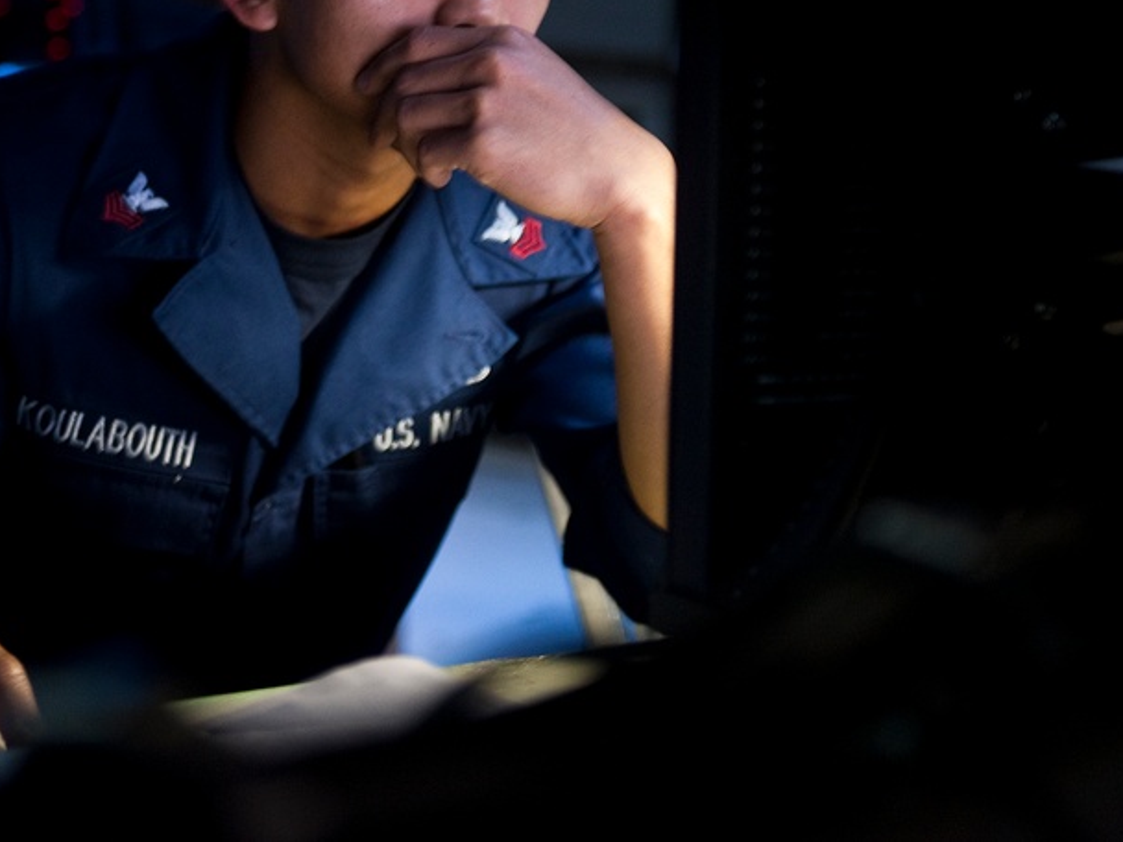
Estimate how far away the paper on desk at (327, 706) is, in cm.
94.1
